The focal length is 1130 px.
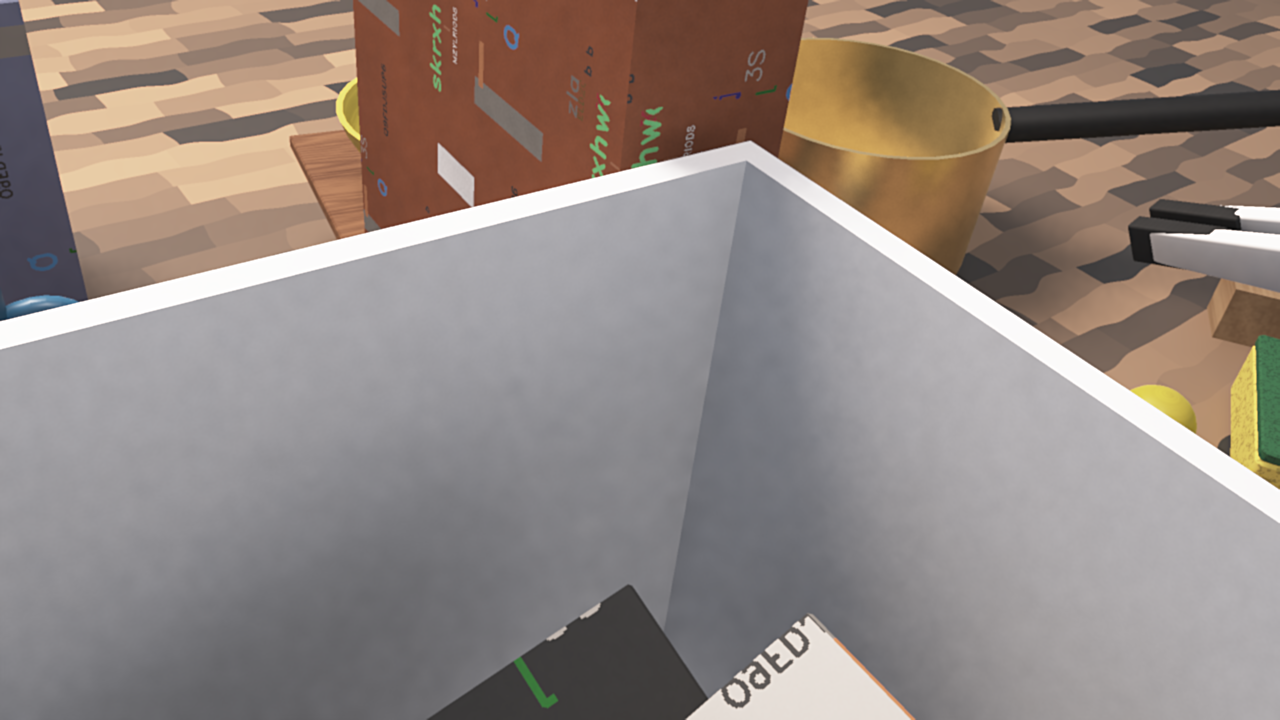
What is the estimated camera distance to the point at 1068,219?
0.78m

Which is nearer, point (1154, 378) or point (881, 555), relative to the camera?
point (881, 555)

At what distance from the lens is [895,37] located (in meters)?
1.03

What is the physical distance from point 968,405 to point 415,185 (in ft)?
0.83

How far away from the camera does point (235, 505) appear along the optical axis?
0.27 meters

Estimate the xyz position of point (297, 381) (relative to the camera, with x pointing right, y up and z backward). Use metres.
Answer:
(-0.080, -0.005, -0.264)

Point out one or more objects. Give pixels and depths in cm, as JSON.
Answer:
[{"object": "cube", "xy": [1243, 313], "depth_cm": 66.3}]

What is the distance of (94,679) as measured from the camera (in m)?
0.28

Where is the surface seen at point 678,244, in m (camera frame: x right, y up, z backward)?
(0.011, 0.032, -0.316)

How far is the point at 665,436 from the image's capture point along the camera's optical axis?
36.3cm

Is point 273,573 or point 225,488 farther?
point 273,573

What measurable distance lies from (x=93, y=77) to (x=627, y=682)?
28.36 inches

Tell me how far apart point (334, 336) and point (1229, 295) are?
0.58m

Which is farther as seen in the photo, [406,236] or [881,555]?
[881,555]

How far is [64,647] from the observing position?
0.27 meters

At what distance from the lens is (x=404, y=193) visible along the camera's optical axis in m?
0.46

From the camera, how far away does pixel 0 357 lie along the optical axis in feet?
0.72

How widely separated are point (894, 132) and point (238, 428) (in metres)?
0.60
